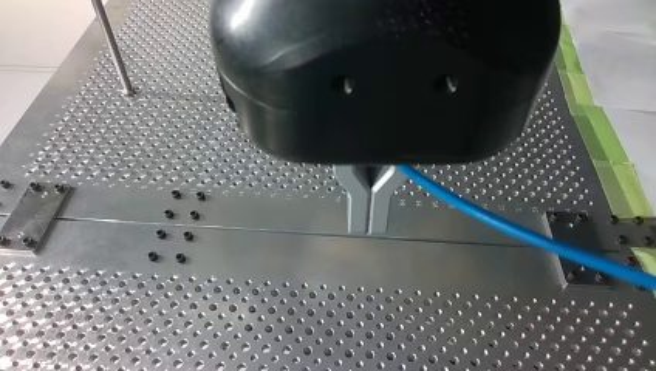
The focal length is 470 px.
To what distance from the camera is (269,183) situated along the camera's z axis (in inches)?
23.32

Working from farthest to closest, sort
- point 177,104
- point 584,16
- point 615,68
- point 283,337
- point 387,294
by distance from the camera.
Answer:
point 584,16 > point 615,68 > point 177,104 > point 387,294 > point 283,337

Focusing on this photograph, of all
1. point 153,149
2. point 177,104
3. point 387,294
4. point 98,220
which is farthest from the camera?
point 177,104

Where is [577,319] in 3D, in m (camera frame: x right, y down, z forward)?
(0.249, 0.121, 0.481)

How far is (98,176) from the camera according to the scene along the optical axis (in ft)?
1.944

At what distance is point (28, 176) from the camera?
23.22 inches

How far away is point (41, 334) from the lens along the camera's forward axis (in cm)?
46.1

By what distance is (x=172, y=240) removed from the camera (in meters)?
0.533

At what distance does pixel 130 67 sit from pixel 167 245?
363 millimetres

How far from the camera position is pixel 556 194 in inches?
23.24

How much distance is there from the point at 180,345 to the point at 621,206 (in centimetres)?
53.1

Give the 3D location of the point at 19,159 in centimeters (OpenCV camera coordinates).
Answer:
(-40.5, -5.2, 60.8)

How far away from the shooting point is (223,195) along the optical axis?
0.577m

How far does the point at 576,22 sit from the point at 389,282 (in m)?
0.671

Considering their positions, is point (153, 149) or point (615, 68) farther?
point (615, 68)

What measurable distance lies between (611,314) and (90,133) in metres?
0.670

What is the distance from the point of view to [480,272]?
20.21 inches

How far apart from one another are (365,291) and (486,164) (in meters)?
0.254

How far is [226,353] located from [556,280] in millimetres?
353

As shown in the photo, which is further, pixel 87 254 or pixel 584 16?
pixel 584 16

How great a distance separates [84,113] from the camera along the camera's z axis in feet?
2.199

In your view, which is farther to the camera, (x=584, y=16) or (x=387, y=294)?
(x=584, y=16)

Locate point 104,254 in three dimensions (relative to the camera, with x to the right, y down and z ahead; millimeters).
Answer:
(-251, 59, 519)
